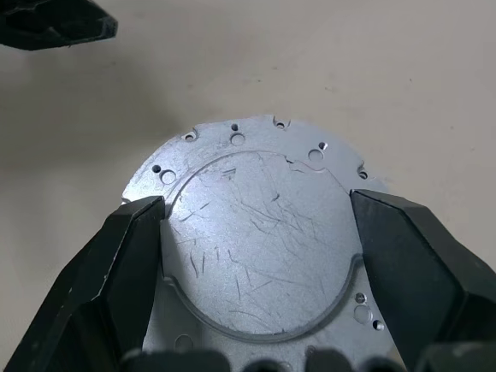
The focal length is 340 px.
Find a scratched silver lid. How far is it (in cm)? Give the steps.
Pixel: (261, 245)
Opposite edges: (251, 118), (260, 342)
Apparent span = sqrt((260 - 251)^2 + (342 - 118)^2) = 224 px
Physical span: about 6.4 cm
Distance = focal length * physical span / apparent span = 340 * 6.4 / 224 = 9.7 cm
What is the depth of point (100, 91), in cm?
14.6
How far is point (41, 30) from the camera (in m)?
0.109
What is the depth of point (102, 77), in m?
0.148
